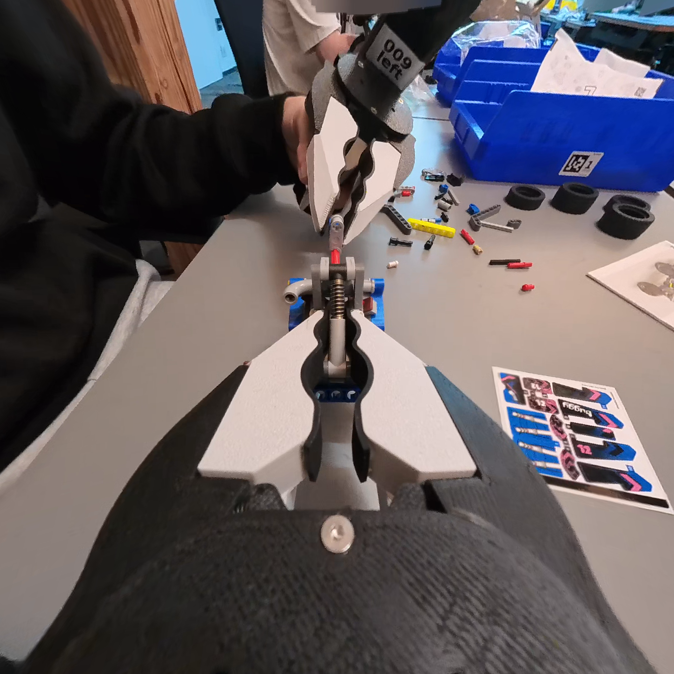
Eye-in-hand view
Tell me which of the spot at pixel (491, 32) and the spot at pixel (448, 227) sits nearer to the lens. Reply in plain English.

Closer: the spot at pixel (448, 227)

Give the depth of the spot at pixel (636, 399) relative to the camera. Reply in plain English.

Close to 7.8 in.

how far is it the spot at pixel (491, 32) to the spot at pixel (135, 110)
Reply in plain English.

Around 31.6 in.

Can you tell how far the spot at pixel (621, 514) is from the camera? Reply in plain English.

Somewhere near 6.0 in.

Check whether the distance from the camera to the spot at pixel (135, 110) is below 9 in. (Y/N)

N

Checking: how far is the spot at pixel (458, 339) from the spot at pixel (448, 227)? Reply in plain English.

I get 6.8 in.

How far away does the spot at pixel (458, 339) sit from the point where this was shot? Reply in plain English.

Depth: 8.9 in.

The spot at pixel (207, 443): less than 7 in from camera? (Y/N)

Y

